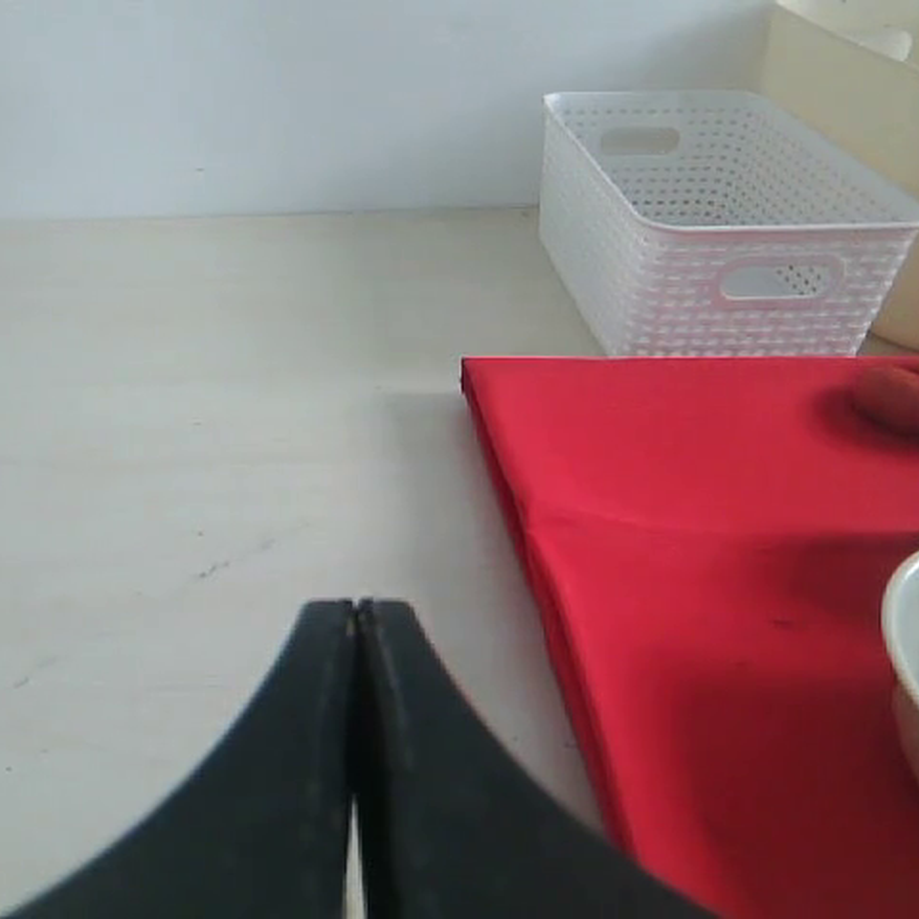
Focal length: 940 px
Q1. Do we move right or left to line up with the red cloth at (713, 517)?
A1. right

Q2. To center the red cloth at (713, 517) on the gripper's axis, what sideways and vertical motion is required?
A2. right 14.6 centimetres and down 10.4 centimetres

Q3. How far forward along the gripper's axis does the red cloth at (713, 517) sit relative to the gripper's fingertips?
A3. roughly 25.0 centimetres

